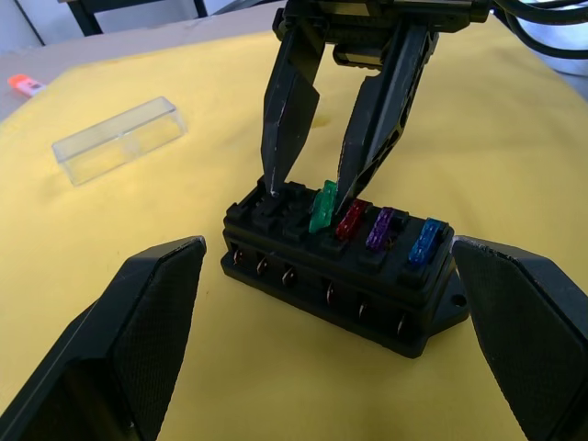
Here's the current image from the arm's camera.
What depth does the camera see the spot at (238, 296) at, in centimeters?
I'd say 16 centimeters.
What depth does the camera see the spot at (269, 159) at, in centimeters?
I'd say 16 centimeters.
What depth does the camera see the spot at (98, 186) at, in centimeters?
I'd say 26 centimeters.
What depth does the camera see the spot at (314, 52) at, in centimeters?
I'd say 17 centimeters.
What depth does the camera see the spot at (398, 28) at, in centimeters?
I'd say 14 centimeters.
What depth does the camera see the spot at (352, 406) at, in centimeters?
I'd say 12 centimeters.
